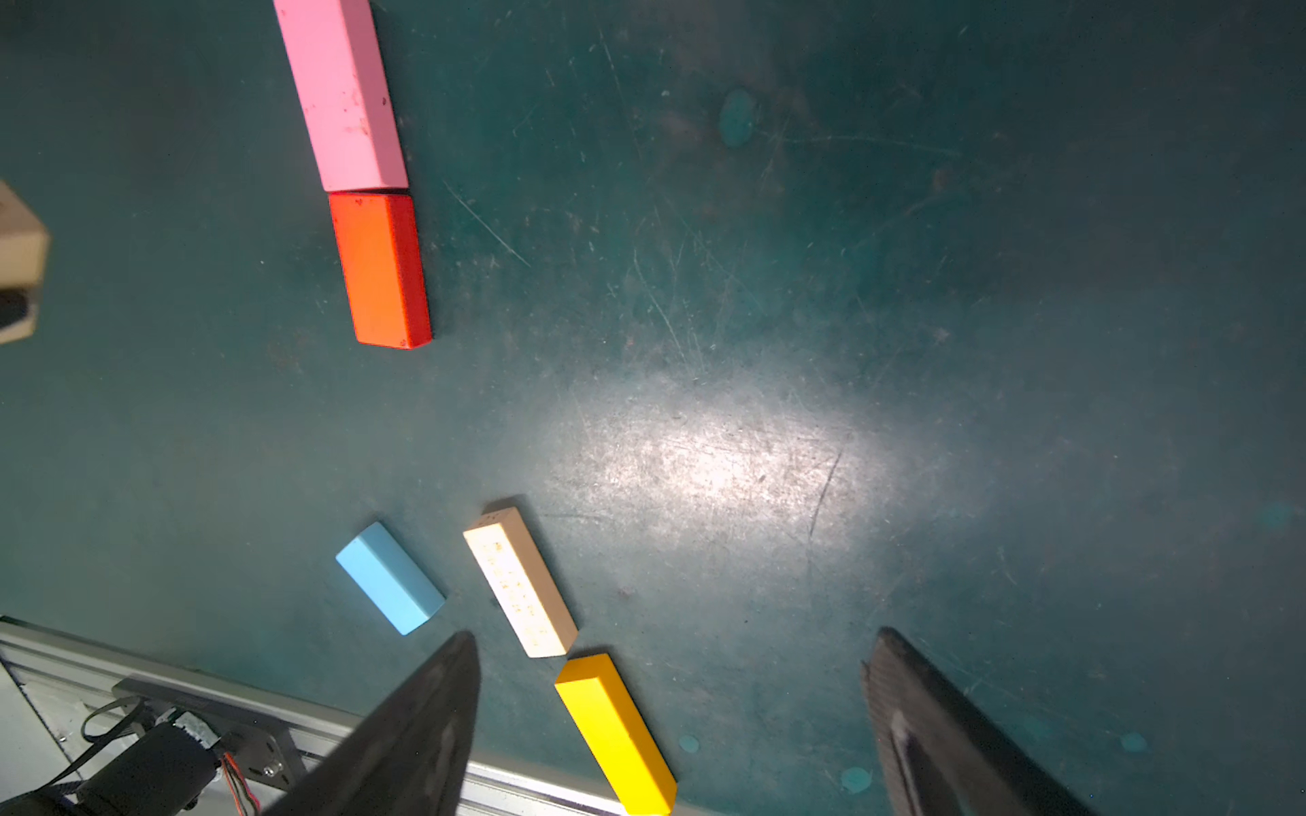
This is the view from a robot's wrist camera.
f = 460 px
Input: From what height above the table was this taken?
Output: The camera is at 17.5cm.
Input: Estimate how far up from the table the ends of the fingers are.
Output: The drop is 10.6cm.
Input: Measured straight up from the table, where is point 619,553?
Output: Its height is 0.0cm.
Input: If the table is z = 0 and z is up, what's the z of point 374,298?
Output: Its height is 1.5cm.
